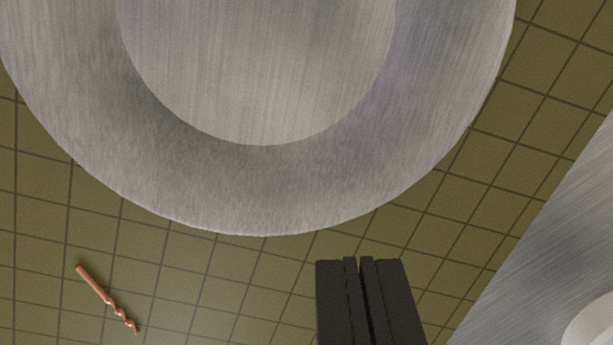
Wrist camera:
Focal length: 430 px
Prompt: The spot at pixel (591,96) further away than the spot at pixel (335,0)? (Y/N)
Response: Y

Prompt: what is distance of the plate at (256,99) to the camera
Response: The depth is 186 mm.

Prompt: Give me the range from the camera to the spot at pixel (390,8).
Response: Somewhere near 170 mm.

Prompt: What's the depth of the spot at pixel (484,90) in this frame?
Response: Its depth is about 173 mm.

Prompt: What's the distance from my viewpoint to the spot at pixel (37,114)?
Response: 172 mm from the camera.

Prompt: Kindly provide the distance between the plate at (256,99) and the spot at pixel (335,0).
Response: Estimated: 52 mm.

Prompt: In the actual world, the spot at pixel (484,90) is how far from the spot at pixel (37,114)?
Response: About 180 mm apart.

